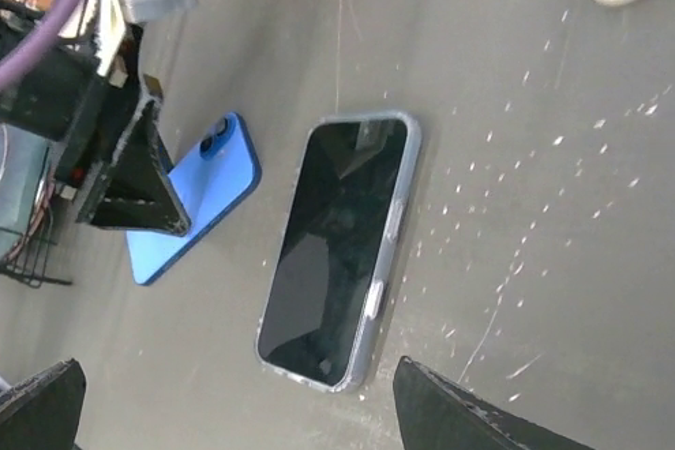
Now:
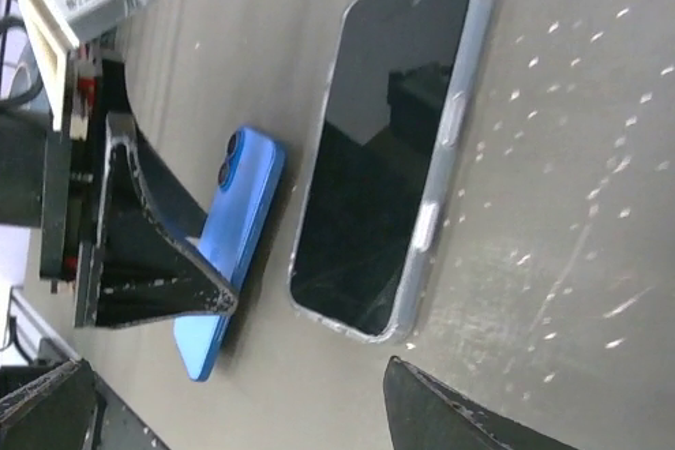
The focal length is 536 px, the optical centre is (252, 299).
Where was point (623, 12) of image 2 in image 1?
[518, 164]
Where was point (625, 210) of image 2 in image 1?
[521, 301]
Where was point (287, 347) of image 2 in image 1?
[252, 397]
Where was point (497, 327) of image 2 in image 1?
hidden
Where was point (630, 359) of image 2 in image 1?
[526, 409]
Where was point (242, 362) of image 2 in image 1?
[208, 410]
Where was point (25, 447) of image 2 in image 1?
on the gripper
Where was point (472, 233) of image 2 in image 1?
[412, 310]
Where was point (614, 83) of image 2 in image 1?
[512, 212]
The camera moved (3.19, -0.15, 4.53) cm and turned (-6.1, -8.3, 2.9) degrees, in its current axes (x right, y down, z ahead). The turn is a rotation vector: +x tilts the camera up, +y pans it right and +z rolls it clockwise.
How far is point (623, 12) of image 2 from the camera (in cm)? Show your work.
In image 1: (518, 164)
Lens distortion: small
Without the rotation = (518, 164) rotated by (6.1, 8.3, -2.9) degrees = (626, 68)
Disparity in y = 68 - 12 = 56 px
Pixels from centre = 68 - 299 = -231 px
Depth = (focal length × move down - pixels from centre × move ahead) / disparity = (536 × (-0.15) - (-231) × 4.53) / 56 = (-80.4 - (-1046.43)) / 56 = 966.03 / 56 = 17.3 cm
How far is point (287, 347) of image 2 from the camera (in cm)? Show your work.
In image 1: (252, 397)
Lens distortion: small
Without the rotation = (252, 397) rotated by (6.1, 8.3, -2.9) degrees = (333, 338)
Disparity in x = 333 - 287 = 46 px
Pixels from centre = 333 - 252 = 81 px
Depth = (focal length × move right - pixels from centre × move ahead) / disparity = (536 × 3.19 - 81 × 4.53) / 46 = (1709.84 - 366.93) / 46 = 1342.91 / 46 = 29.2 cm
